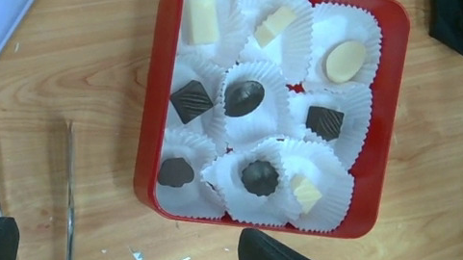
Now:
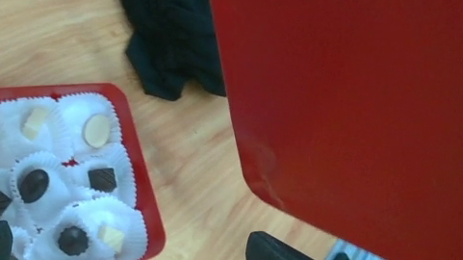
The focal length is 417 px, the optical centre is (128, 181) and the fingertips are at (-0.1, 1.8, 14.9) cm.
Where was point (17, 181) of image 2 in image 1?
[227, 86]
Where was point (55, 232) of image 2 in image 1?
[244, 160]
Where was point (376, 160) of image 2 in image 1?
out of view
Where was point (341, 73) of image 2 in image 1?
out of view
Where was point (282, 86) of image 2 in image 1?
out of view
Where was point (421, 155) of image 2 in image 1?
out of view
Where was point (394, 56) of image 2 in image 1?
out of view
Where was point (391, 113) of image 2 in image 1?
out of view
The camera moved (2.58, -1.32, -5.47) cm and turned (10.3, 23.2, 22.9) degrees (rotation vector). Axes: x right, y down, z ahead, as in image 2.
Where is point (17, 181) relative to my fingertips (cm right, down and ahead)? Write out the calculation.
Match in image 1: (227, 86)
Lens distortion: small
With the camera's turn undone = (227, 86) rotated by (-10.3, -23.2, -22.9) degrees = (30, 165)
Disparity in y = 165 - 181 = -16 px
Pixels from centre = 165 - 181 = -16 px
Depth = (focal length · move down - pixels from centre · move ahead) / disparity = (417 · (-1.32) - (-16) · (-5.47)) / (-16) = (-550.44 - 87.52) / (-16) = -637.96 / (-16) = 39.9 cm
Right of the camera = (x - centre x) · depth / focal length = (17 - 128) · 39.9 / 417 = -10.6 cm
Down from the camera = (y - centre y) · depth / focal length = (181 - 181) · 39.9 / 417 = 0.0 cm
From the fingertips = (right, down, depth) - fingertips = (-10.6, 0.0, 39.9) - (-0.1, 1.8, 14.9) = (-10.5, -1.8, 25.0) cm
Between the fingers? no
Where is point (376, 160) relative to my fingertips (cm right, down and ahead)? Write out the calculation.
Match in image 1: out of view, so can't triangulate
Estimated depth ≈ 22.3 cm
Right of the camera = (x - centre x) · depth / focal length = (376 - 128) · 22.3 / 417 = 13.3 cm
Down from the camera = (y - centre y) · depth / focal length = (160 - 181) · 22.3 / 417 = -1.1 cm
From the fingertips = (right, down, depth) - fingertips = (13.3, -1.1, 22.3) - (-0.1, 1.8, 14.9) = (13.4, -2.9, 7.4) cm
Between the fingers? no
